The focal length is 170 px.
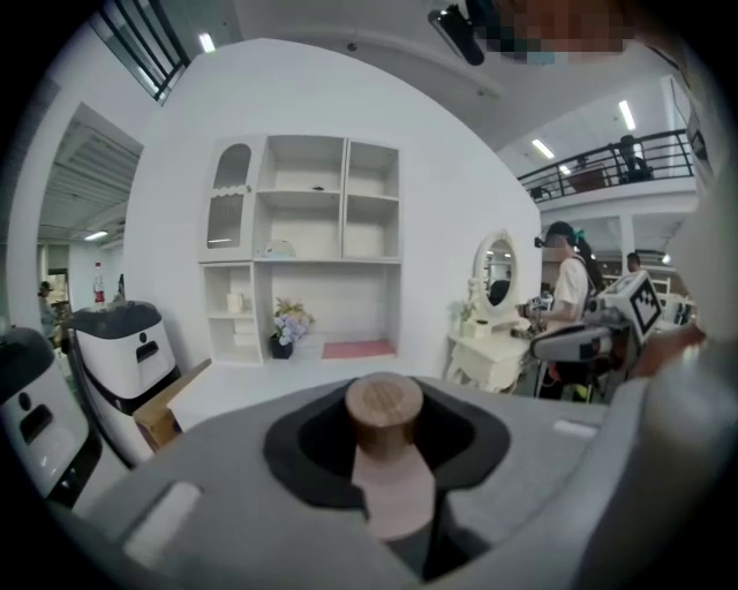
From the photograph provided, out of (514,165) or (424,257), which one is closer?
(424,257)

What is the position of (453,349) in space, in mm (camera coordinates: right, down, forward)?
(644, 445, 1259)

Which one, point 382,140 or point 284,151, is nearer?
point 284,151

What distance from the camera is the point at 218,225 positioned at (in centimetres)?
65.0

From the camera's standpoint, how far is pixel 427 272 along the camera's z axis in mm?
1188

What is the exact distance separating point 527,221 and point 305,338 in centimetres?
239.5

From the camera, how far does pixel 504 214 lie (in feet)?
4.339

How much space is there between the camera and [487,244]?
123.6 cm

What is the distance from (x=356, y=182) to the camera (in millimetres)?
989

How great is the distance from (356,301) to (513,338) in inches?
48.78

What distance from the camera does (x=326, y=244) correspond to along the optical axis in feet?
3.361

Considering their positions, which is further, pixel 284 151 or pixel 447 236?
pixel 447 236

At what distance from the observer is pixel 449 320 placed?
1300 mm

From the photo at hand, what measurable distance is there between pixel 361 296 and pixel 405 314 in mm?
328

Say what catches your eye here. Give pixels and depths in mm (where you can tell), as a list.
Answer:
- small bottle [390,490]
- round grained wooden cap [384,407]: 72 mm

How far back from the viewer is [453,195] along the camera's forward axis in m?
1.168

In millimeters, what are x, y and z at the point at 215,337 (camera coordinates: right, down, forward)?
(-861, 241, 749)

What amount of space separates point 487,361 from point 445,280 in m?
0.630
